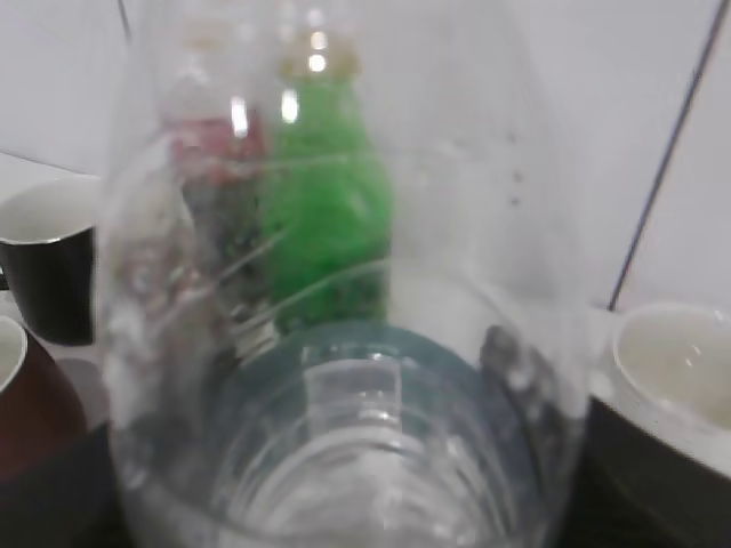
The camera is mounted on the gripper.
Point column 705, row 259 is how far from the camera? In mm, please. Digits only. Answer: 345
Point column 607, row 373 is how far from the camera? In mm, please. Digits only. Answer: 268
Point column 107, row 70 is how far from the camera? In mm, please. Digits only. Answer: 450
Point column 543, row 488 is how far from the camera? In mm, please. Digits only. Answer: 87
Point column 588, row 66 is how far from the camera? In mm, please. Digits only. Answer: 310
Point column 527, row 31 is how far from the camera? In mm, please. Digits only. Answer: 313
